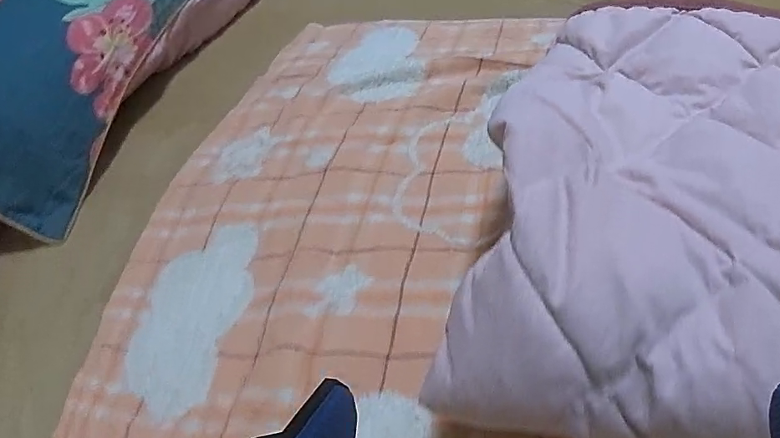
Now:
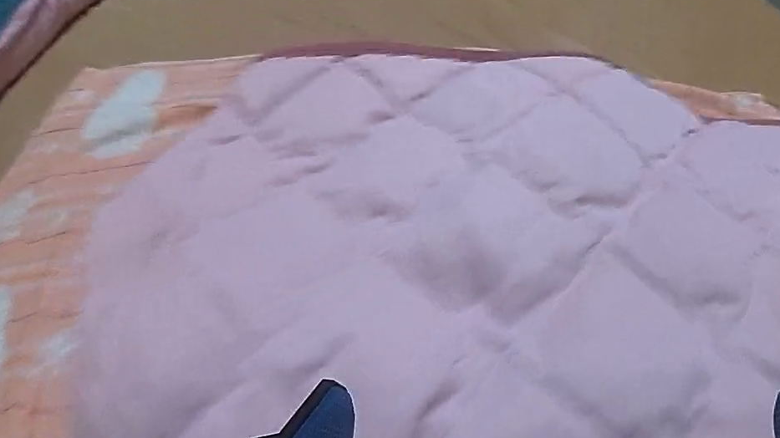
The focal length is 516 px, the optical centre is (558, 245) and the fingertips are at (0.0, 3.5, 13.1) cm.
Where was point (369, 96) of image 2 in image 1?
[730, 44]
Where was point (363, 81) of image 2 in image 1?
[717, 31]
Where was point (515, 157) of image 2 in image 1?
out of view
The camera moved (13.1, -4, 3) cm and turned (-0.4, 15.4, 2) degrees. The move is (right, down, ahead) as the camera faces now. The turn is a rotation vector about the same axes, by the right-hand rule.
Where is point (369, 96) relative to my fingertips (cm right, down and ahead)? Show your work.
Same point in image 1: (730, 44)
Lens distortion: too large to triangulate
Estimated depth: about 27.7 cm
Right of the camera: about -11.0 cm
Down from the camera: about -8.7 cm
From the fingertips = (right, down, depth) - fingertips = (-11.0, -8.7, 27.7) - (0.0, 3.5, 13.1) = (-11.0, -12.2, 14.6) cm
Would the fingertips close on that exact spot? no
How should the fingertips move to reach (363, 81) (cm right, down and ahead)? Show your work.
Same point in image 1: (717, 31)
Lens distortion: too large to triangulate
Estimated depth: about 28.3 cm
Right of the camera: about -11.7 cm
Down from the camera: about -9.8 cm
From the fingertips = (right, down, depth) - fingertips = (-11.7, -9.8, 28.3) - (0.0, 3.5, 13.1) = (-11.7, -13.3, 15.2) cm
Would the fingertips close on that exact spot? no
